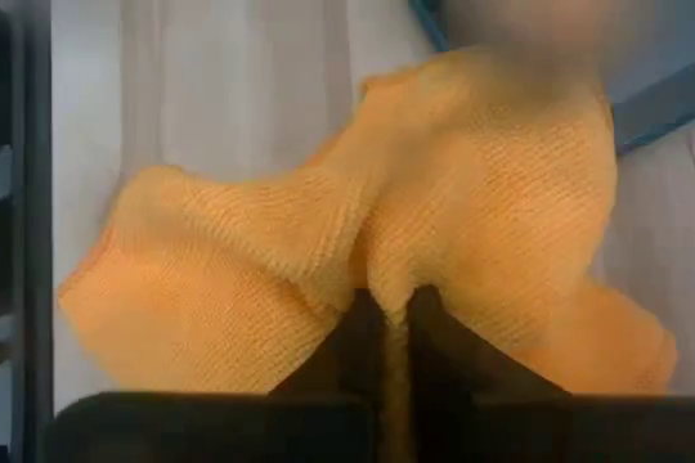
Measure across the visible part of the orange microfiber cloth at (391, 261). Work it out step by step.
Physical size ≈ 14.4 cm
Edges: (79, 335), (608, 210)
Size in pixels = √((608 − 79)² + (335 − 210)²) = 544 px
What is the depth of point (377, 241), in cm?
9.5
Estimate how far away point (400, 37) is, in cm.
16.4
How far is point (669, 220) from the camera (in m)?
0.145
